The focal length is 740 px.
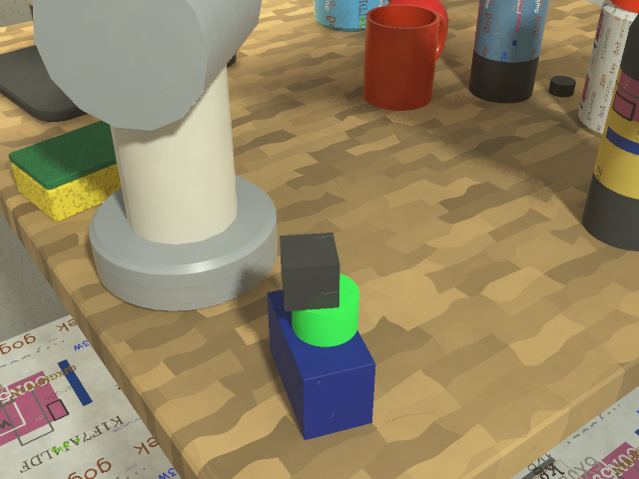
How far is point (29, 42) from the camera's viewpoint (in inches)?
31.83

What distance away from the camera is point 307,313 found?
0.349 meters

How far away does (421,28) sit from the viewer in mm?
628

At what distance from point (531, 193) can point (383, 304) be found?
6.93 inches

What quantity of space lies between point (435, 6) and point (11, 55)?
43.2 cm

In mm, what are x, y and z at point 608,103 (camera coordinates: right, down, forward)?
(237, -112, 603)

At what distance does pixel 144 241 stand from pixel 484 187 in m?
0.263

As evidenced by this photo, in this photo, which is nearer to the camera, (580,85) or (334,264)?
(334,264)

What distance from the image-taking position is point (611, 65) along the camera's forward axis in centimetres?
58.9

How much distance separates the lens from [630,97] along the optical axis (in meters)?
0.447

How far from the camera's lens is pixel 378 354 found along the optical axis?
0.414 meters

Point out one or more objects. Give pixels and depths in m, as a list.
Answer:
- block (321,376): 0.343 m
- cap (562,86): 0.686 m

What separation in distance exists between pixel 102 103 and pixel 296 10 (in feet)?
1.853

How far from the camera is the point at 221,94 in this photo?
40.9cm

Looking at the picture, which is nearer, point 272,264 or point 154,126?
point 154,126

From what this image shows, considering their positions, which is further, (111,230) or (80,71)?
(111,230)

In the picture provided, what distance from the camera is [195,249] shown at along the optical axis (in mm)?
436

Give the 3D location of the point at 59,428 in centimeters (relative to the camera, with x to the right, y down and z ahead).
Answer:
(-43.0, 31.3, 121.9)
